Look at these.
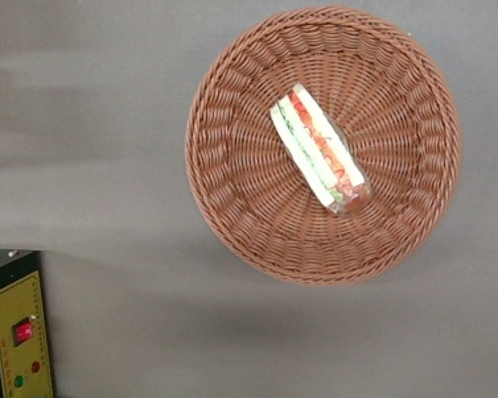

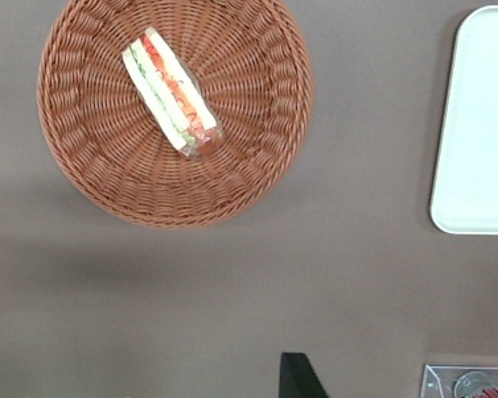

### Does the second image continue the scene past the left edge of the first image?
no

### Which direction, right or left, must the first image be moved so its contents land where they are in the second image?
left

